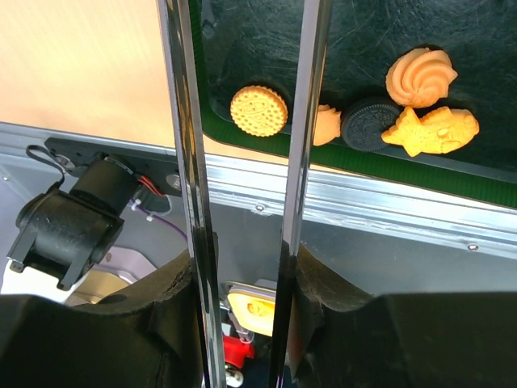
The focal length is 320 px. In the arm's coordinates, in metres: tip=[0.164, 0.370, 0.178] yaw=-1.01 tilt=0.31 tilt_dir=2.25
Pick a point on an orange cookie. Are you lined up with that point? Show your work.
Orange cookie: at (257, 108)
Going straight down, the gripper lands at: (312, 71)
Gap right in the image ≈ -0.039 m
Gap up in the image ≈ -0.032 m
Image right, in the arm's axes = (cos(yaw), sin(yaw)) = (cos(-1.01), sin(-1.01)) = (0.532, -0.847)
Image up, in the arm's axes = (-sin(yaw), cos(yaw)) = (0.847, 0.532)
Move = gap right × image right + gap up × image up = -0.039 × (0.532, -0.847) + (-0.032) × (0.847, 0.532) = (-0.048, 0.016) m
Target = tip + move = (0.164, 0.370) + (-0.048, 0.016) = (0.116, 0.386) m
Distance to move = √((-0.048)² + 0.016²) = 0.051 m
Lined up (within 0.02 m)? 0.051 ≥ 0.02, so no
